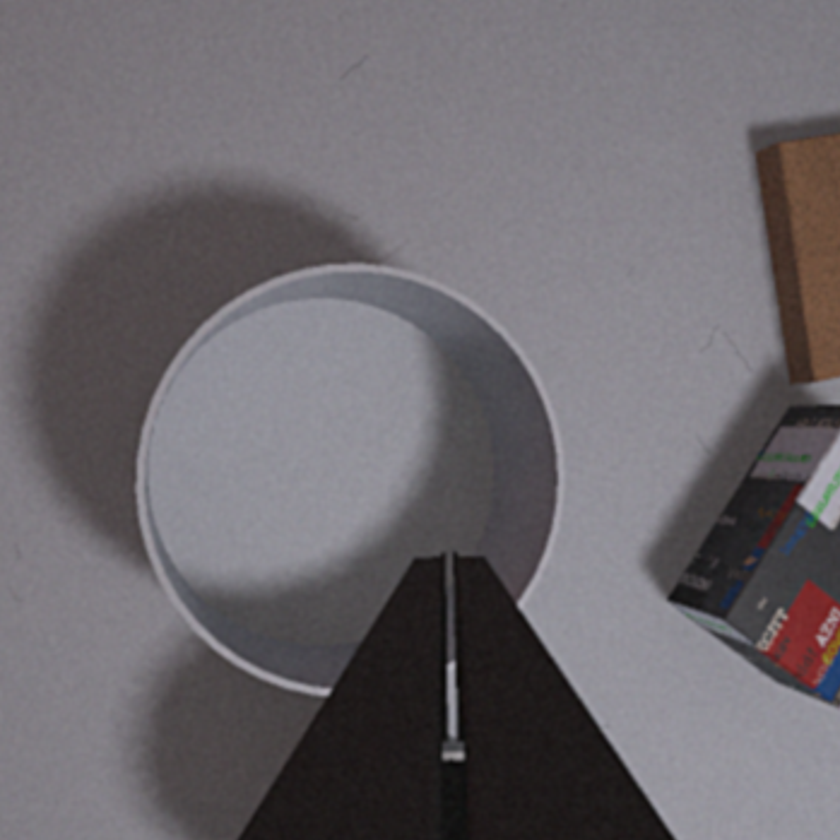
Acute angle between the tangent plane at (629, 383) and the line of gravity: 90 degrees
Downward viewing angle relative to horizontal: 75 degrees
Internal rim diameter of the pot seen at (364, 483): 11.3 centimeters
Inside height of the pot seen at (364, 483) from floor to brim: 5.5 centimeters
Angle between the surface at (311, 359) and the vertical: 90 degrees
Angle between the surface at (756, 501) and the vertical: 0 degrees
